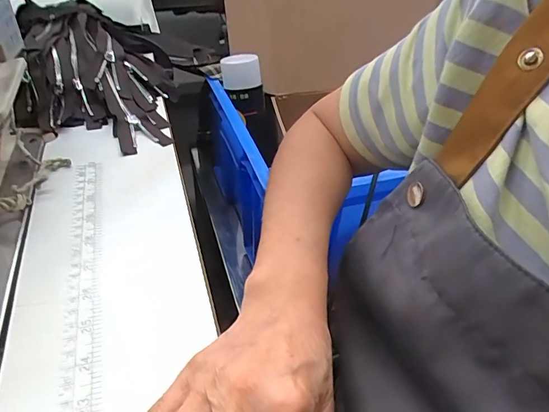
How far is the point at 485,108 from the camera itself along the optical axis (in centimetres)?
21.8

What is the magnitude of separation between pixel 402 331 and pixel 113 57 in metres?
0.428

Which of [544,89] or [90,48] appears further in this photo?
[90,48]

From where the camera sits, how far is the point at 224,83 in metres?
0.677

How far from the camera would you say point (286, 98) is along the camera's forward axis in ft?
2.449

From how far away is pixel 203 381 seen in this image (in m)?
0.192

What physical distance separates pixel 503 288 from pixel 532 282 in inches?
0.45

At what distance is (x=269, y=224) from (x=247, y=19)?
1.629ft

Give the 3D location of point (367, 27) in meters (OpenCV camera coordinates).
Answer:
(0.189, -0.360, 0.846)

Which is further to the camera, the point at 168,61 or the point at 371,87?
the point at 168,61

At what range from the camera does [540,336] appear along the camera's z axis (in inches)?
5.91

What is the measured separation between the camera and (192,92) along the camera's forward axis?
78.5 centimetres

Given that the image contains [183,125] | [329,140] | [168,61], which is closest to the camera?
[329,140]

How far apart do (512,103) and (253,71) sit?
498 millimetres

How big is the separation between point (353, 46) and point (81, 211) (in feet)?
2.258

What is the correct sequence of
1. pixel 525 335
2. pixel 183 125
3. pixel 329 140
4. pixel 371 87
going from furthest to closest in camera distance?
1. pixel 183 125
2. pixel 329 140
3. pixel 371 87
4. pixel 525 335

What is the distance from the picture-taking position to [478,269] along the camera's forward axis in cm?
17.1

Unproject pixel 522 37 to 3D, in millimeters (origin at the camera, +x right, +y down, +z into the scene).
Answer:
(122, -83, 206)

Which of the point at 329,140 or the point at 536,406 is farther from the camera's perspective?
the point at 329,140

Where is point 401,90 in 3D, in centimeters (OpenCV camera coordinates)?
(8.6, -7.8, 28.5)

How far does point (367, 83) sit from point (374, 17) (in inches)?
23.17

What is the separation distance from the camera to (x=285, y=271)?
0.253 m

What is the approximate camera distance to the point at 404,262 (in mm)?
231
